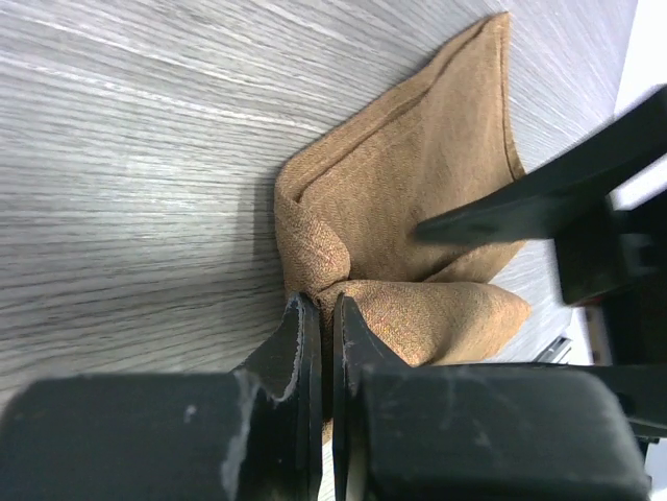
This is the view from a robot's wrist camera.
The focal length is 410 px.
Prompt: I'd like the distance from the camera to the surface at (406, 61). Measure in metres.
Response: 0.200 m.

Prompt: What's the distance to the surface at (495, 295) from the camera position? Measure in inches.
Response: 10.0 in.

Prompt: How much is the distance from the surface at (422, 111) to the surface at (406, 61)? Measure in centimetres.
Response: 2.5 cm.

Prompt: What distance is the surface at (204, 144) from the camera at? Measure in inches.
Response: 5.0 in.

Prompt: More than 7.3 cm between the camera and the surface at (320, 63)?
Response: Yes.

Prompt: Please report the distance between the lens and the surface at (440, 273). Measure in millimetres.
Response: 237 mm.

